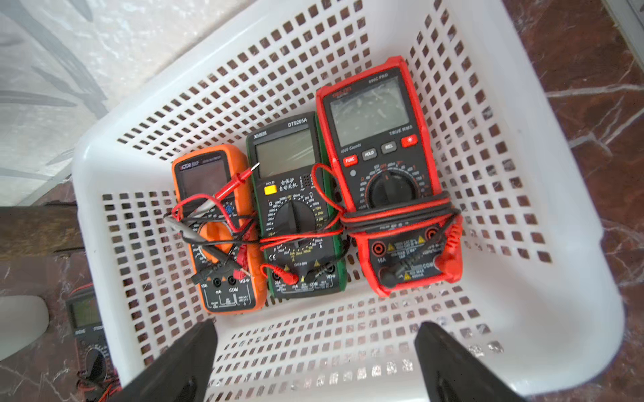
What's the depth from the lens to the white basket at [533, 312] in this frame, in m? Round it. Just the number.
0.13
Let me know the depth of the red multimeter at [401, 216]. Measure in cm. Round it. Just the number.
17
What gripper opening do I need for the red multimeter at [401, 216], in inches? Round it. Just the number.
3
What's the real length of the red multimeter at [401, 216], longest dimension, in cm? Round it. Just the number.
17
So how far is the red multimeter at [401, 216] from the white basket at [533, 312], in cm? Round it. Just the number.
9
